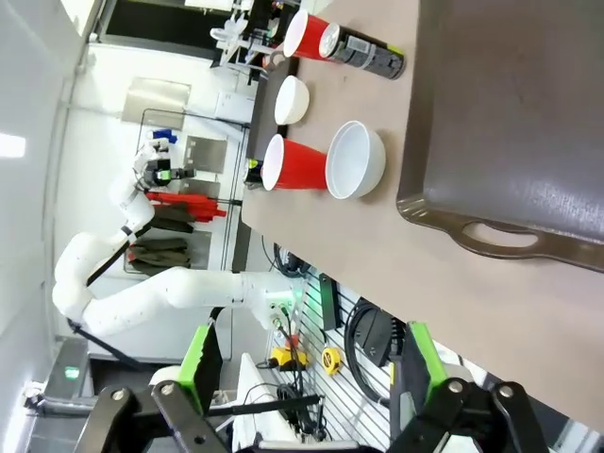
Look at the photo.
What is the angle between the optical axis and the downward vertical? roughly 65 degrees
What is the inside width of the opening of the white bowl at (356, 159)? roughly 11.0 cm
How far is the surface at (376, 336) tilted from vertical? roughly 87 degrees
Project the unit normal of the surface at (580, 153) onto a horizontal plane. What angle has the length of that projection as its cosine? roughly 89 degrees
